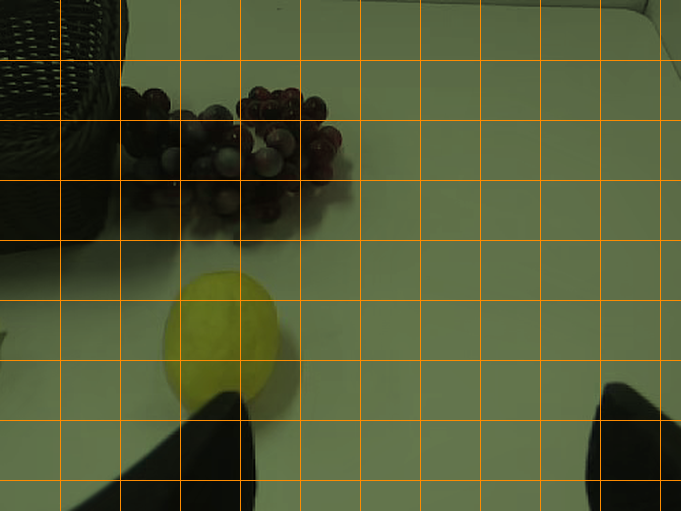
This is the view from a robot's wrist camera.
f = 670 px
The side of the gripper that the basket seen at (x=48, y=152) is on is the left.
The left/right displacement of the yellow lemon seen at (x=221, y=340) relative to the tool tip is 103 mm to the left.
